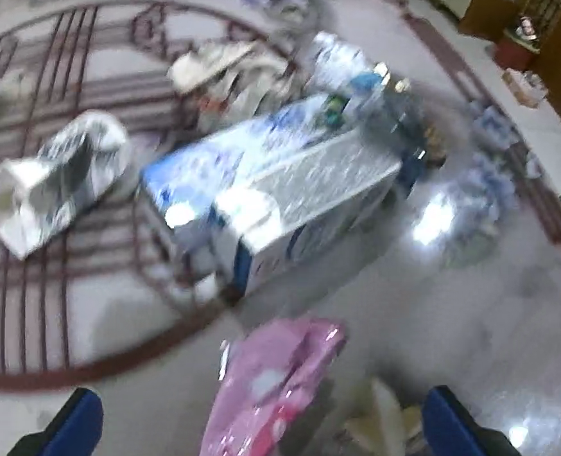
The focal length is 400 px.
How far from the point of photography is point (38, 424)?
16.4cm

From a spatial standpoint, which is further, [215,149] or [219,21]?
[219,21]

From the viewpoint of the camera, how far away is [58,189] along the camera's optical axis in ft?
0.704

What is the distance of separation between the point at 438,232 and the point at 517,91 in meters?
2.158

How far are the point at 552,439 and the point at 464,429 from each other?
21.1 cm

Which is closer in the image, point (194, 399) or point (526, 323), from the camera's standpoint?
point (194, 399)

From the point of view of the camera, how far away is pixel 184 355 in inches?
7.87

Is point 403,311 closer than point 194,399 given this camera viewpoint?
No

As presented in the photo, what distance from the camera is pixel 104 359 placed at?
19.1cm

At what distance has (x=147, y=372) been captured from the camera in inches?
7.54

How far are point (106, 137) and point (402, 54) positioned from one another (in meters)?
0.332

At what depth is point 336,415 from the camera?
19.5cm

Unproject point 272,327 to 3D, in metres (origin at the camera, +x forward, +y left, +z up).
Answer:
(0.177, 0.004, -0.045)

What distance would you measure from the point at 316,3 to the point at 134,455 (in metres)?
0.493

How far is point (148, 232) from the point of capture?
0.236 meters

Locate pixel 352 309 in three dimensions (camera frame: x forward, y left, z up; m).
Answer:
(0.230, -0.043, -0.048)

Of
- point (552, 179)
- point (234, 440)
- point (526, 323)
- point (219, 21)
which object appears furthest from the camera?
point (552, 179)

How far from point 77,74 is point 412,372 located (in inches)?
14.18

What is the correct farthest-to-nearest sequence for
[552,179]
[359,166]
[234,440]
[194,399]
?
[552,179]
[359,166]
[194,399]
[234,440]

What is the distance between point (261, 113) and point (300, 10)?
0.821 feet

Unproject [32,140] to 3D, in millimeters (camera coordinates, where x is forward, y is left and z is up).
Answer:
(263, 193, 75)

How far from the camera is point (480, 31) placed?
216.6cm

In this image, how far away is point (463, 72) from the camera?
1.346 feet
